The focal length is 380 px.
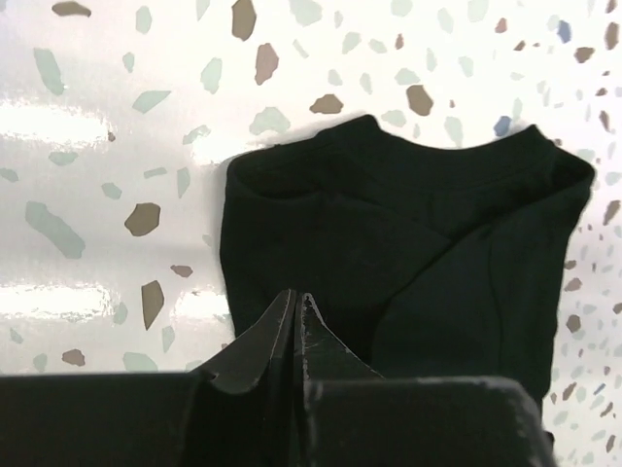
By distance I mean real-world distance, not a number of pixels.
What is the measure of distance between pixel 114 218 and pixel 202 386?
0.572ft

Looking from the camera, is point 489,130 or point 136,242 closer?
point 136,242

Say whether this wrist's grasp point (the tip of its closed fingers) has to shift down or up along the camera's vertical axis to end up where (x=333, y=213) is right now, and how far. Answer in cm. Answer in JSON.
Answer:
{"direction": "up", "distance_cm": 3.8}

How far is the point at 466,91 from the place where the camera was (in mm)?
243

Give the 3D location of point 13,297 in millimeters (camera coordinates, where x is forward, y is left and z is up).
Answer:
(176, 143, -28)

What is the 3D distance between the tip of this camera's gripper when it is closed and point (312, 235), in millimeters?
73

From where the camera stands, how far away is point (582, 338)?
0.34m

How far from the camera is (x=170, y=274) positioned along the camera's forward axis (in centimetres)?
20.0

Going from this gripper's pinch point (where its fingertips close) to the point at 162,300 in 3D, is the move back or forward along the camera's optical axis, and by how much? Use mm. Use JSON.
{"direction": "forward", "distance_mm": 53}

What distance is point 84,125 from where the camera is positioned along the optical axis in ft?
0.57

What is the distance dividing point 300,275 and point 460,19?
185 millimetres

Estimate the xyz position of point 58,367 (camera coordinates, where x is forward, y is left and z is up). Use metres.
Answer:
(0.189, 0.131, -0.066)

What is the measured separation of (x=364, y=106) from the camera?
8.67 inches

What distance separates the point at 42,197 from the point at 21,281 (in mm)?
41

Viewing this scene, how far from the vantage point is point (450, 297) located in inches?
10.41

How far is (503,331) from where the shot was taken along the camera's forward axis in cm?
28.9

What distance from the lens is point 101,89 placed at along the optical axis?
0.17m

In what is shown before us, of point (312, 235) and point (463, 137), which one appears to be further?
point (463, 137)

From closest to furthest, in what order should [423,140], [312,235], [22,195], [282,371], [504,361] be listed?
[282,371] → [22,195] → [312,235] → [423,140] → [504,361]

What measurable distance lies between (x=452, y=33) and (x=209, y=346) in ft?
0.78

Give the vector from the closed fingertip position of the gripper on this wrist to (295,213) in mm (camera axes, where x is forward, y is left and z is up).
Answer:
(59, 3, 37)

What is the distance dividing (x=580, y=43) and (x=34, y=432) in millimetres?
356

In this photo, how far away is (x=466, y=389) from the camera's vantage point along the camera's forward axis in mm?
33

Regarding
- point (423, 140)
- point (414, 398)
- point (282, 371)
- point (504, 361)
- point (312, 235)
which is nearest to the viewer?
point (414, 398)

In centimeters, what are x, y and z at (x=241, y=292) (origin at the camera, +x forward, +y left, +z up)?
(21.2, 4.2, -3.1)

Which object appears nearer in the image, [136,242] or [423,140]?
[136,242]

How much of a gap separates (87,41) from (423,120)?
0.599 feet
